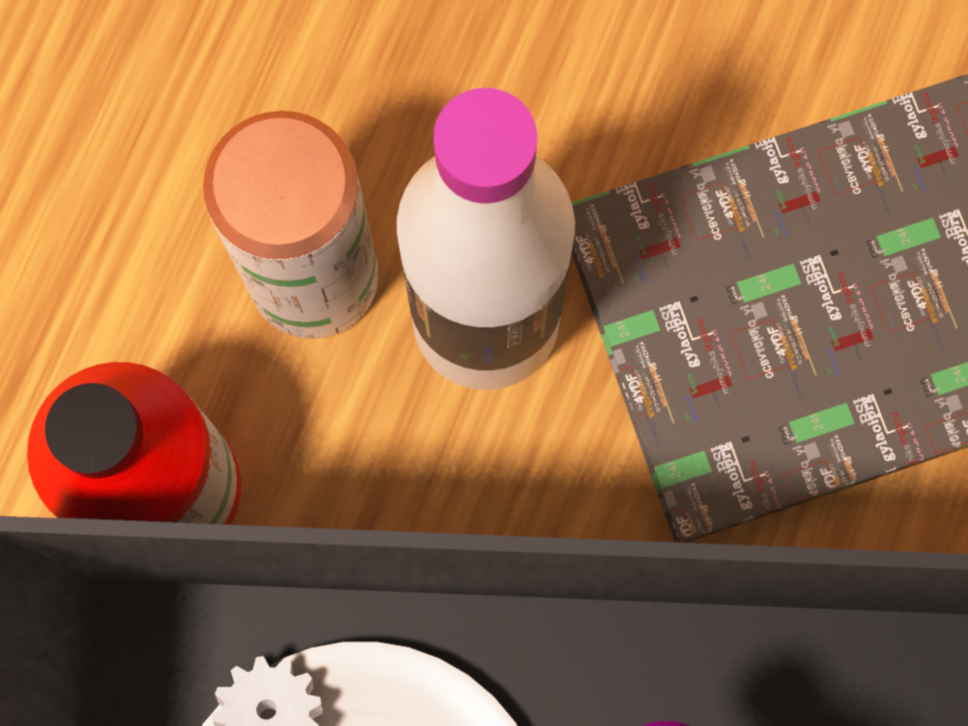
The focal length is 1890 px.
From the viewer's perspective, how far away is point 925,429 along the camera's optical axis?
74.5cm

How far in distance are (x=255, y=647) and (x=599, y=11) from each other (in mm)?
300

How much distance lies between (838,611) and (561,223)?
0.220 meters

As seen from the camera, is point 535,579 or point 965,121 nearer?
point 535,579

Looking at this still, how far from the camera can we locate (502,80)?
0.793 meters

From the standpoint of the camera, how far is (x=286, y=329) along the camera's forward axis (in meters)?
0.757

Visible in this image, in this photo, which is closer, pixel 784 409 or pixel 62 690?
pixel 62 690

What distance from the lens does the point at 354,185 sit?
64.8 centimetres

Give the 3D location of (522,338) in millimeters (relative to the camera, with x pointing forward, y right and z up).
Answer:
(686, 14, 9)

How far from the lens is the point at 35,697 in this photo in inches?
25.73

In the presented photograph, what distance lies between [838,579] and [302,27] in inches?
13.21

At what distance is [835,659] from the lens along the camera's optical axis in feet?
2.432

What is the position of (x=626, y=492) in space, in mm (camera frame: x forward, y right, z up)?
(758, 57, -52)

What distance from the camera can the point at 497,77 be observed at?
0.794 m

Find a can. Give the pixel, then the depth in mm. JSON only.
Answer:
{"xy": [293, 222], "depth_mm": 642}

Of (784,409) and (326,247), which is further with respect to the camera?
(784,409)

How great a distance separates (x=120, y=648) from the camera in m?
0.743

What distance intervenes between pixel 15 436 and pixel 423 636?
18.3 cm
